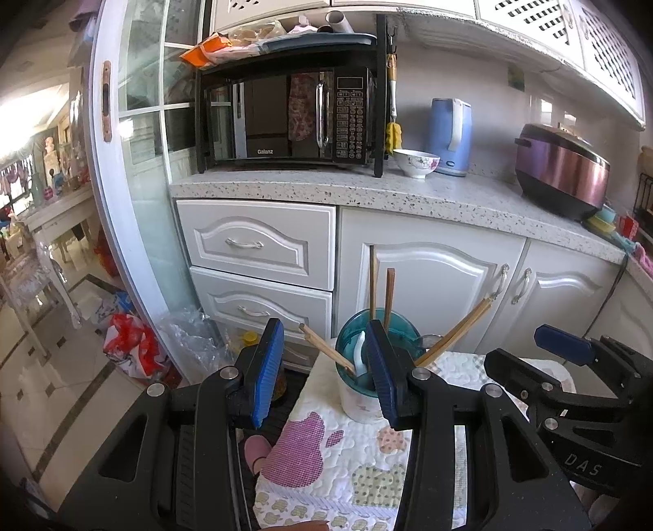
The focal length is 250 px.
1. Relative to the spot at pixel (428, 412), how far back does the spot at pixel (445, 119) sit, in cm?
around 51.4 cm
2. Which is closer: the spot at pixel (371, 336), the spot at pixel (405, 141)?
the spot at pixel (371, 336)
3. Distance between the spot at pixel (206, 317) and the spot at pixel (405, 141) please
Use cm.
around 87.0 cm
4. Report the depth value at the spot at pixel (206, 317). Use cm.
around 62.9 cm
5. Compute the norm of the vector from the spot at pixel (256, 332) to the spot at pixel (475, 126). Use cm.
around 102.1 cm
6. Measure the spot at pixel (428, 412) to the spot at pixel (371, 336), straight line. Use cm.
around 5.0 cm
7. In this picture, how far from the camera is the spot at pixel (475, 126), in cm?
around 68.1 cm
8. Report the depth value at the spot at pixel (256, 332). Use cm.
around 70.1 cm
